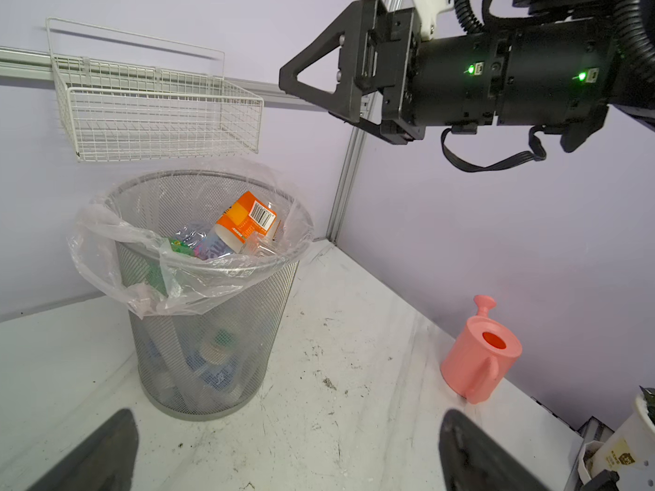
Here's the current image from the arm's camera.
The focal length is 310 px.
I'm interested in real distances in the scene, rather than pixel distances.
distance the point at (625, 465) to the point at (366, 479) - 38 cm
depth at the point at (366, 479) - 45 cm
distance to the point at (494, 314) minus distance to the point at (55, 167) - 30 cm
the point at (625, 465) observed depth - 51 cm
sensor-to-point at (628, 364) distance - 63 cm
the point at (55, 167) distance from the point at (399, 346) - 71 cm
